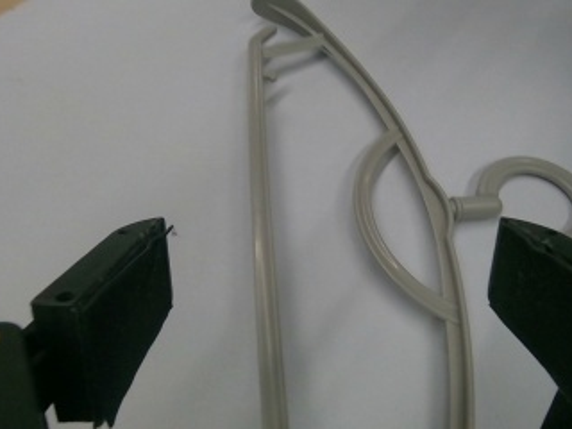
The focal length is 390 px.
Guess how far the spot at 315,74 is from the lens. Give it in centimetres. A rough figure will do.
=> 29
Guess how far the spot at 224,258 is from the lens. Give it in centimetres. A rough figure will do.
=> 21
Guess how far the spot at 386,288 is from the lens. Give it in centimetres. A rough figure will do.
=> 20
Guess how far the spot at 176,408 is from the lens. Give it in centimetres. A rough figure will do.
=> 18
